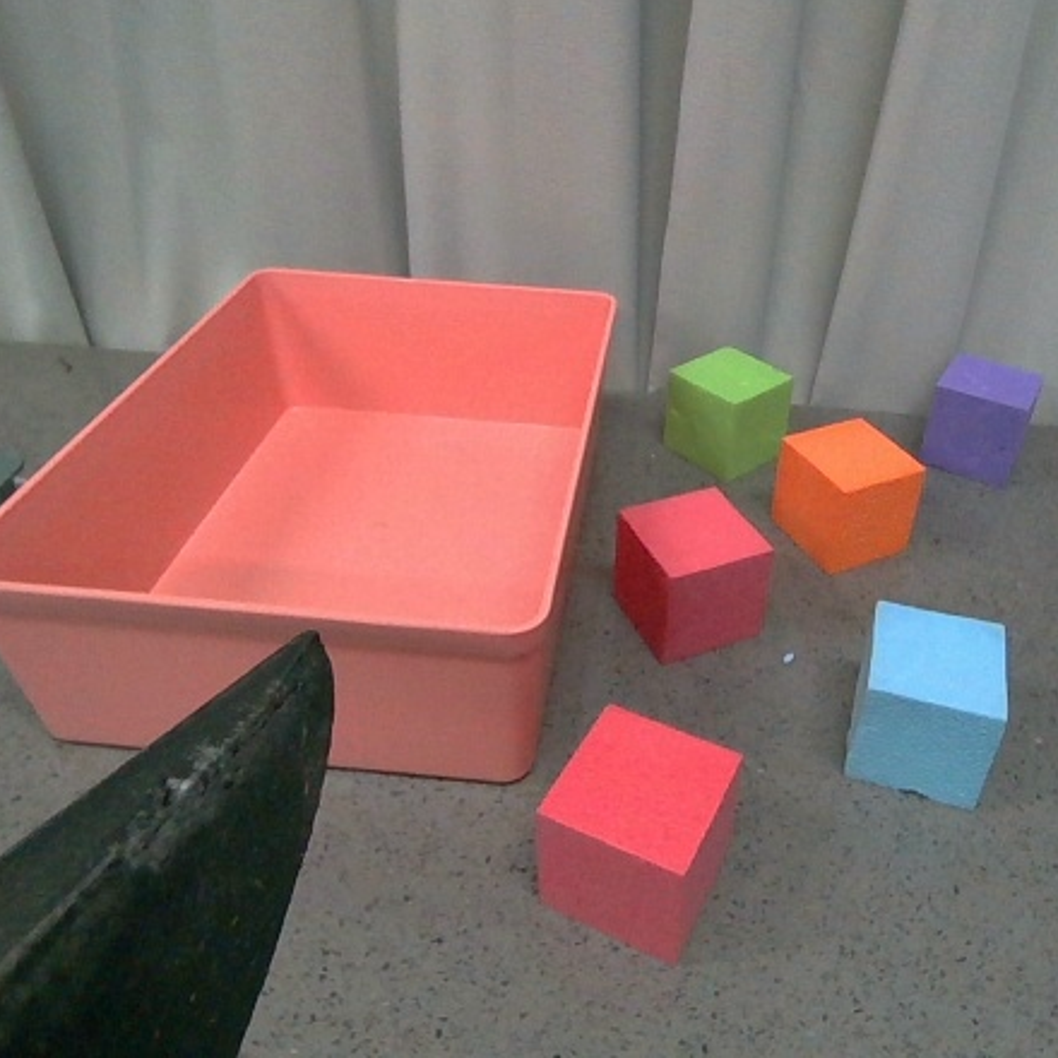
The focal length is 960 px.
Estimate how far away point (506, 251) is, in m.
0.691
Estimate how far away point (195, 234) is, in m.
0.717
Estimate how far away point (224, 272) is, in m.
0.731
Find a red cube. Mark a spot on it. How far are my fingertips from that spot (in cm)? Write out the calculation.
Where the fingertips would meet: pixel (735, 669), depth ≈ 10.2 cm
Red cube: pixel (636, 818), depth ≈ 34.3 cm
Forward = object depth - fingertip depth = 34.3 - 10.2 = 24.1 cm
Right of the fingertips ≈ -1.1 cm
Down from the fingertips ≈ 9.7 cm
Distance = √(forward² + right² + down²) = √(24.1² + (-1.1)² + 9.7²) = 26.0 cm
